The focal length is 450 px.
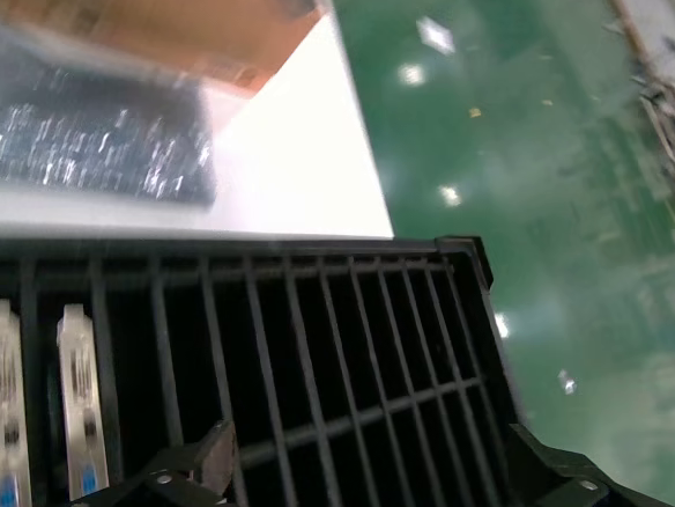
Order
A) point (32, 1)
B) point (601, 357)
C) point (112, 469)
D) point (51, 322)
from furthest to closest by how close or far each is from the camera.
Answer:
1. point (601, 357)
2. point (32, 1)
3. point (51, 322)
4. point (112, 469)

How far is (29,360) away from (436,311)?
15.31 inches

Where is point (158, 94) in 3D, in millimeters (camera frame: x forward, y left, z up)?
(510, 201, 179)

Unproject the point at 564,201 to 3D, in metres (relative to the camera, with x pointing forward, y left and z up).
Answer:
(3.145, -1.599, 0.362)

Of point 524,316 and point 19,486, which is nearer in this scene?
point 19,486

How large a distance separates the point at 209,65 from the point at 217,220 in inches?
7.79

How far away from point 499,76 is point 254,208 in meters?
3.125

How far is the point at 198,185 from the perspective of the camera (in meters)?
0.502

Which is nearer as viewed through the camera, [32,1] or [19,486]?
[19,486]

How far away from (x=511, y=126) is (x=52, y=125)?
3.033m

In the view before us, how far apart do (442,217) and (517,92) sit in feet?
5.691

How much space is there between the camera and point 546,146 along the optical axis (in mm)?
3262

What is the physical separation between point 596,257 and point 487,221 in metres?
1.327

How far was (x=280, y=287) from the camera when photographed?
41.0 cm

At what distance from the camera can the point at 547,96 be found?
3625 millimetres

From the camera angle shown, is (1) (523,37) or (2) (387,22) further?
(1) (523,37)

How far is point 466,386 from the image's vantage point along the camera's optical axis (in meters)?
0.514

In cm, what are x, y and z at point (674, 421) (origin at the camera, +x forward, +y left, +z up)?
(306.1, -232.6, -116.1)

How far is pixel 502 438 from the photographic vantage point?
515 millimetres

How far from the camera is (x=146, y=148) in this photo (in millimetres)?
477

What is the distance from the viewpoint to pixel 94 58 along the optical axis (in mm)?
492

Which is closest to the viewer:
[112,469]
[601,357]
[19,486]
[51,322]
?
[19,486]

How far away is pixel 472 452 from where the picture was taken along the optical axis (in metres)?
0.480
